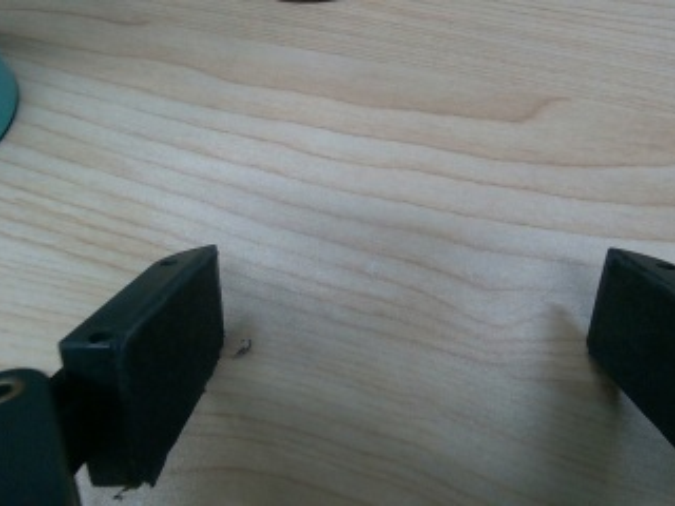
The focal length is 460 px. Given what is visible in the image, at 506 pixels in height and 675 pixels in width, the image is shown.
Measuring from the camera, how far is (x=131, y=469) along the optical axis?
0.063m

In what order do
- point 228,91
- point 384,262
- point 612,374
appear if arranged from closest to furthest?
point 612,374, point 384,262, point 228,91

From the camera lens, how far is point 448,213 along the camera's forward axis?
11.6 cm

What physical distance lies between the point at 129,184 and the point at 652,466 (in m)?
0.139

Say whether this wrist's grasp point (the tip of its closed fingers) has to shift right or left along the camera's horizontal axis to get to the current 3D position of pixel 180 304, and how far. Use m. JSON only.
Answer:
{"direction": "left", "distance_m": 0.039}

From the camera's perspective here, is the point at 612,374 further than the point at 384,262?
No

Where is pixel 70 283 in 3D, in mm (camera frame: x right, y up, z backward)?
(-64, -7, -113)

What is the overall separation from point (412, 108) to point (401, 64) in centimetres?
1.9

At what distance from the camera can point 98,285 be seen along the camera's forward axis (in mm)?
113

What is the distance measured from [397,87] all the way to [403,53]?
1.5 centimetres

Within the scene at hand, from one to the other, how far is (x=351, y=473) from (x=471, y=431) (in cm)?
2.6

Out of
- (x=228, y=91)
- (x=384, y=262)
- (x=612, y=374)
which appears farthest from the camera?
(x=228, y=91)

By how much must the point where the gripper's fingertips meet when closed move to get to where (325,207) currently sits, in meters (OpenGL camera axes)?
(-0.017, 0.018, -0.007)

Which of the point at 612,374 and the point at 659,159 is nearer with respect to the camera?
the point at 612,374

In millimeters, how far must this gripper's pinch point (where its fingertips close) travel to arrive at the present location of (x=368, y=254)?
9

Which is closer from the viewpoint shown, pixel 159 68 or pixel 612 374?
pixel 612 374

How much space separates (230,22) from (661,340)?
152 mm

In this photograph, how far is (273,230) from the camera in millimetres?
117

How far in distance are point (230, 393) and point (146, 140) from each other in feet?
0.254

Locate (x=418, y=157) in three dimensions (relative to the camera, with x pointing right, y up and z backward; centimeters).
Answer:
(2.2, 2.6, -12.5)

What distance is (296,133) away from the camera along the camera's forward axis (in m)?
0.131

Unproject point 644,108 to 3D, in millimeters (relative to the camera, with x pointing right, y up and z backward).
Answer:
(90, 42, -129)

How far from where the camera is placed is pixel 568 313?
0.103m

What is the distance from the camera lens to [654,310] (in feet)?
0.232

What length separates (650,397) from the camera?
72mm

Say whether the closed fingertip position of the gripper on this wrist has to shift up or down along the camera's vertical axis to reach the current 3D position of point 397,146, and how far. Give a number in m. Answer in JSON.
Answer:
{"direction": "up", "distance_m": 0.036}

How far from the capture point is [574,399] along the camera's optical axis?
0.308ft
